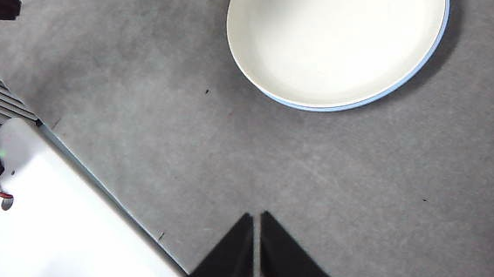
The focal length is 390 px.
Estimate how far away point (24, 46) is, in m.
0.576
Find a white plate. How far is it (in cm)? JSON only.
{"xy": [338, 15], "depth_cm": 39.7}
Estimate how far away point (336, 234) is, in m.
0.331
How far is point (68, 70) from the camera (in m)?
0.523
